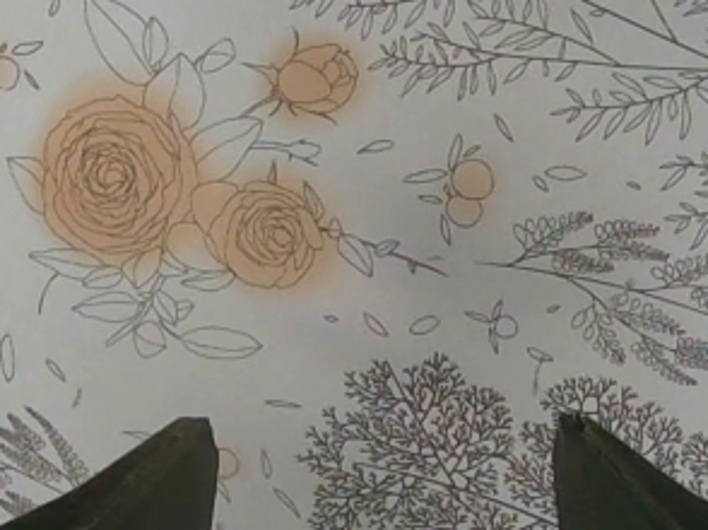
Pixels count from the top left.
Tell me the distance from the viewpoint to the spot at (39, 114). Answer in centimeters. Tell me briefly.

Close to 24.2 centimetres.

How distant is the spot at (372, 254) from the spot at (39, 114)? Answer in centimeters. Tell me briefly.

About 9.1 centimetres, straight-line.

How far is the spot at (665, 328) from me, looking through this camera? Answer in centimeters. Tell me briefly.

Looks like 22.6 centimetres.

does the camera sit more than 10 centimetres from the spot at (620, 90)
Write 1 for yes and 0 for no.

1

